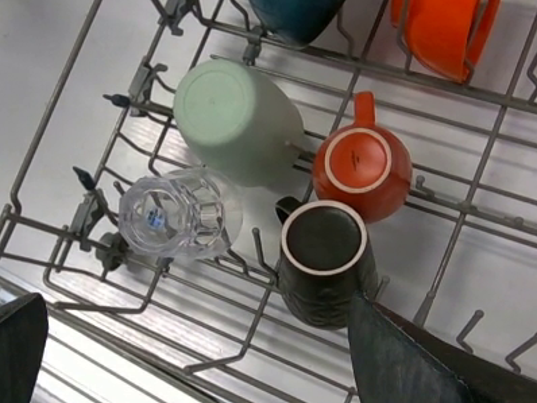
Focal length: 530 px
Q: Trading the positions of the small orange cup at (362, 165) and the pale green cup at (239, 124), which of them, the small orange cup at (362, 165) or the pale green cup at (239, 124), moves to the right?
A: the pale green cup
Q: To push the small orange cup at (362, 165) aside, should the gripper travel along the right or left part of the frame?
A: right
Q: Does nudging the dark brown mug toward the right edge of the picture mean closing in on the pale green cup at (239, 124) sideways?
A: no
